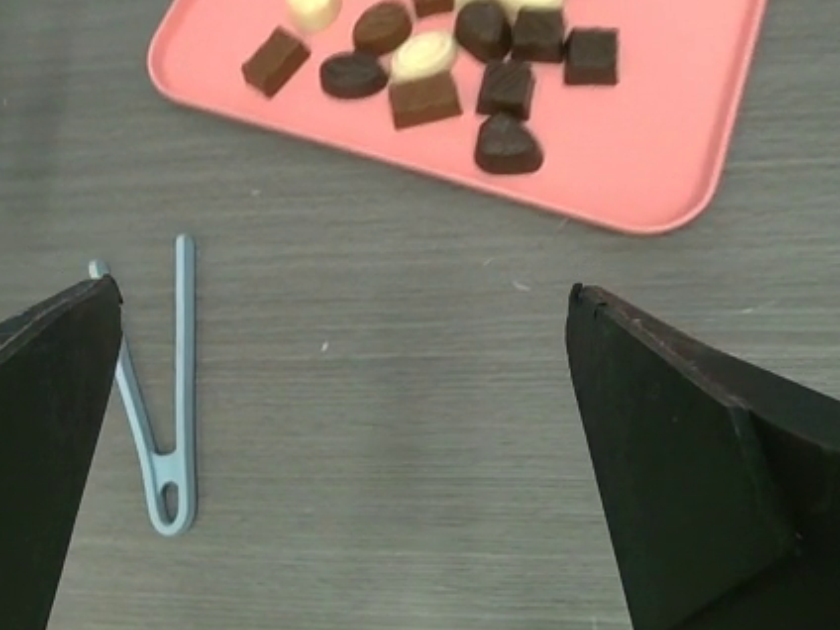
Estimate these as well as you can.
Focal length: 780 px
Which way, left or right, should the robot turn its wrist to bring the chocolate @ (280, 56) to the middle of the picture?
left

Where, right or left, would the pink tray @ (636, 149) be in a left-right mirrored copy of the picture?
left

